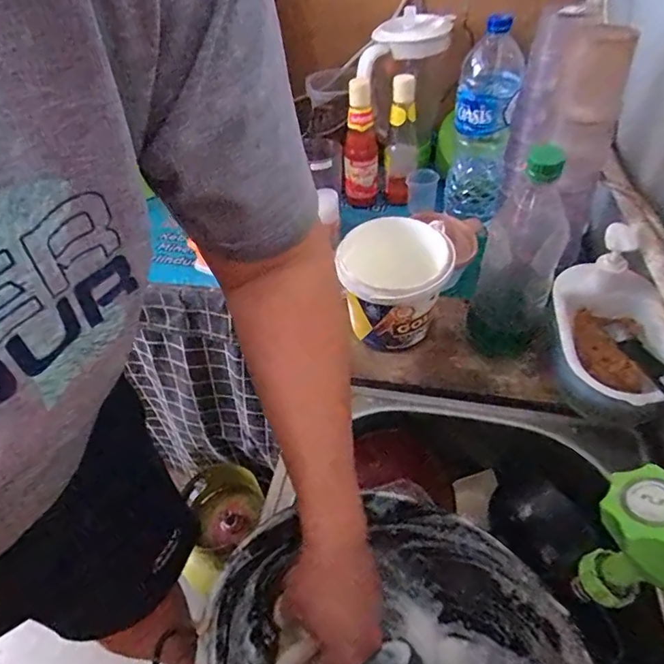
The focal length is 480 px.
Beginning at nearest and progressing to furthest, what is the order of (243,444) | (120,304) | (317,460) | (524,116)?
(120,304), (317,460), (524,116), (243,444)

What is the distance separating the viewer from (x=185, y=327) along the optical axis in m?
0.789

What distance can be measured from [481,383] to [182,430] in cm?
64.1

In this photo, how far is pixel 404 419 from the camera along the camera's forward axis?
61.5cm

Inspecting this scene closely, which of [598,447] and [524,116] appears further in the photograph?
[524,116]

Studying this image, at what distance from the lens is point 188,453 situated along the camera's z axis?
3.447 ft

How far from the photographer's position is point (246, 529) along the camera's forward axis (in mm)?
1033

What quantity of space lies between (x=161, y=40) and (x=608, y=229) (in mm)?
508

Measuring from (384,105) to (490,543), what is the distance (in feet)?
2.394

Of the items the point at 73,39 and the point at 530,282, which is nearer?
the point at 73,39

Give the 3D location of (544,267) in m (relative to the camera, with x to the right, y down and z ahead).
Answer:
(0.217, -0.066, 0.502)

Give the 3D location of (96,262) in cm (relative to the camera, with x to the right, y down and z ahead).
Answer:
(-11.5, -3.4, 23.1)

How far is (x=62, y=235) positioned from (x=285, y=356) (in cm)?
19.6

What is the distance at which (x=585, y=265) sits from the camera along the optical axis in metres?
0.580

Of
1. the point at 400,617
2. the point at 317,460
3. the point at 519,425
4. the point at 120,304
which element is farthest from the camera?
the point at 519,425

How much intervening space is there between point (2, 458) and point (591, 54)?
57.2cm

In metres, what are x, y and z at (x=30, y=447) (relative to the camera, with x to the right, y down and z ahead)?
(-0.159, 0.061, 0.252)

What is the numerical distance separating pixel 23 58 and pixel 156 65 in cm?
5.5

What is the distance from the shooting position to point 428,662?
475 millimetres

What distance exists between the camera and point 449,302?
0.675 m

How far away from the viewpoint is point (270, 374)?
38.7 cm

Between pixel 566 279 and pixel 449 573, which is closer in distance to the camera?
pixel 449 573

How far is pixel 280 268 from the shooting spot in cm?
36.2
